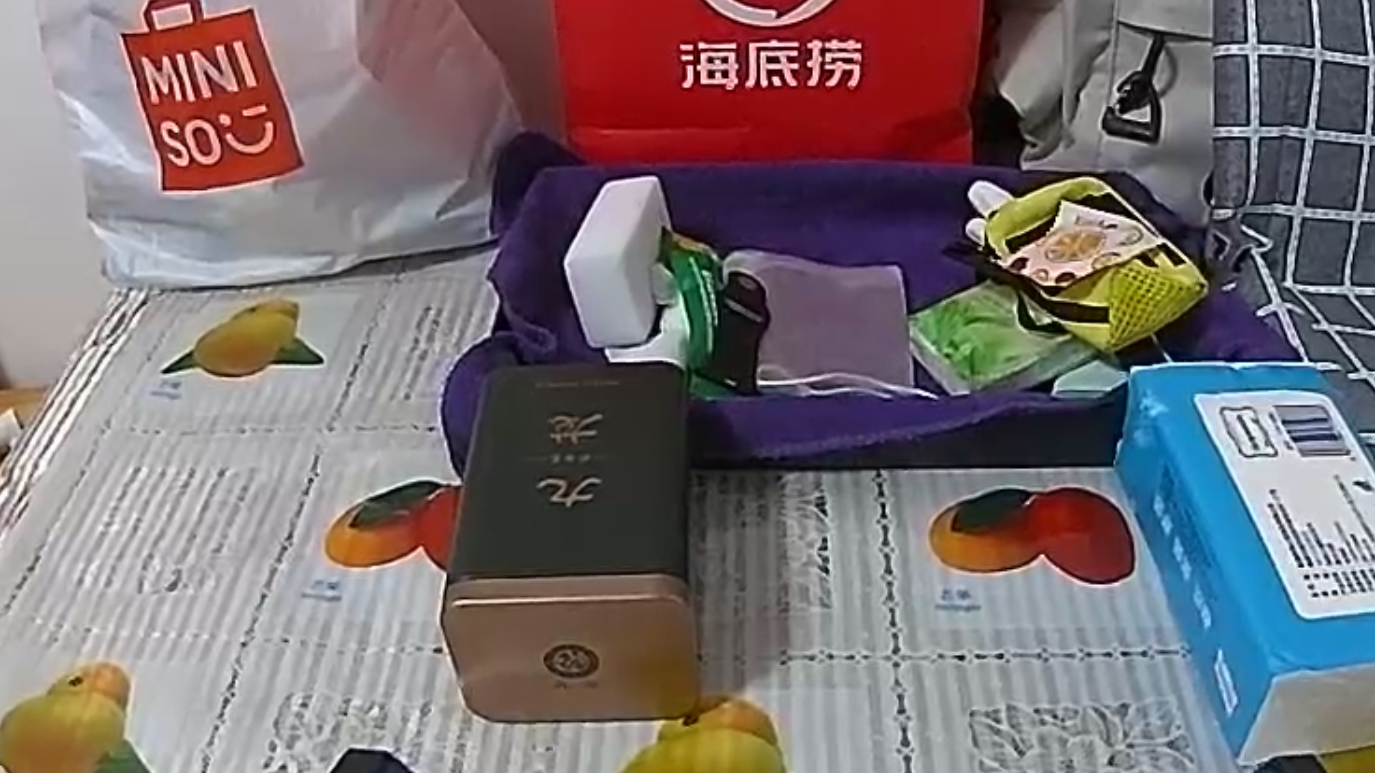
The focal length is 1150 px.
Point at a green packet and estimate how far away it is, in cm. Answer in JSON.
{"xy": [978, 340], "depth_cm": 50.1}
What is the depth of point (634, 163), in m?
0.617
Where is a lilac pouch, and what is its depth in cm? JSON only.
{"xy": [834, 316], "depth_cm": 54.1}
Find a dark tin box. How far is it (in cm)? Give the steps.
Pixel: (572, 553)
Edge pixels: (454, 546), (687, 540)
Span in pixels = sqrt((687 - 454)^2 + (546 - 540)^2) = 233 px
Real span: about 7.6 cm
Distance from the camera = focal length * real span / span in pixels = 1150 * 7.6 / 233 = 37.5 cm
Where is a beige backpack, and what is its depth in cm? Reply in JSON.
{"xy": [1103, 34], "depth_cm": 59.6}
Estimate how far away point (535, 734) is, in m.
0.376
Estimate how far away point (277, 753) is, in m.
0.359
